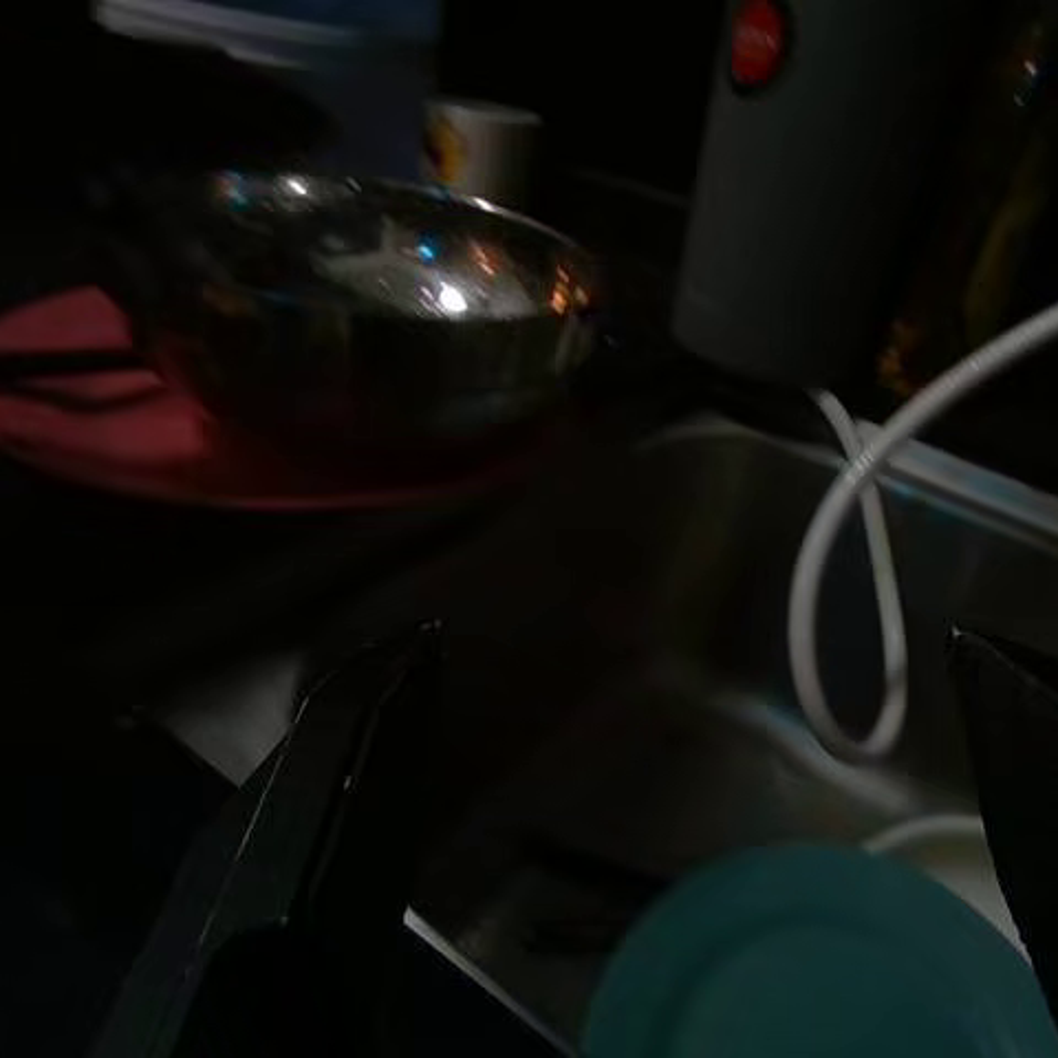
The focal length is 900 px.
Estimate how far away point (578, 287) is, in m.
0.325
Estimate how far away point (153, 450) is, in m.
0.288
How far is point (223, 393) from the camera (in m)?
0.261
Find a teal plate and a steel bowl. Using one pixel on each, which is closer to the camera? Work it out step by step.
Teal plate: at (785, 953), depth ≈ 39.0 cm
Steel bowl: at (472, 331), depth ≈ 25.5 cm
Depths: 25.5 < 39.0
Closer: steel bowl
